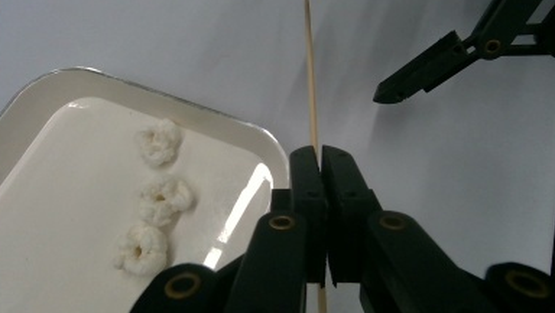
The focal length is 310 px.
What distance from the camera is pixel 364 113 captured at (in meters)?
0.170

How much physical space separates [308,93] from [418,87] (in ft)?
0.202

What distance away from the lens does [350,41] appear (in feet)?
0.614

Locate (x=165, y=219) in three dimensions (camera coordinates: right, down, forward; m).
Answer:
(-0.051, 0.029, 0.145)

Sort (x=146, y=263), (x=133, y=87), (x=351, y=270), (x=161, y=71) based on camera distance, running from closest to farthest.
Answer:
(x=351, y=270)
(x=146, y=263)
(x=133, y=87)
(x=161, y=71)

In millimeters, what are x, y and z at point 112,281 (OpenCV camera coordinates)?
(-76, 58, 145)

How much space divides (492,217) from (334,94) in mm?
99

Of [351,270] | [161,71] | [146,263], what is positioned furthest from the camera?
[161,71]

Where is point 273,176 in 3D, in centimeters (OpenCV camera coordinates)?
(-0.2, 1.0, 15.7)

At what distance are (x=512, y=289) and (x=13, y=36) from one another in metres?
0.277

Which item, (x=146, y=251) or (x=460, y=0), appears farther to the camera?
(x=460, y=0)

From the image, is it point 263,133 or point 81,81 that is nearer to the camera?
point 263,133

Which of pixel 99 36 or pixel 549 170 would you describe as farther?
pixel 99 36

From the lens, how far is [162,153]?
15.7 cm

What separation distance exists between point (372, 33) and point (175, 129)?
0.128m

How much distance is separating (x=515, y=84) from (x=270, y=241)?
0.591 ft

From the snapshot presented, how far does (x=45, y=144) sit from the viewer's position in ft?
0.562

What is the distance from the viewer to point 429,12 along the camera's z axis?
191 mm

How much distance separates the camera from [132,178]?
162 millimetres

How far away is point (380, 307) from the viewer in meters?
0.066

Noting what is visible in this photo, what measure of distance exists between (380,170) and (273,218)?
102 millimetres

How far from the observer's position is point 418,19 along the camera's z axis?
0.622 feet

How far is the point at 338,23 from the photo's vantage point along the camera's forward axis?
0.631ft
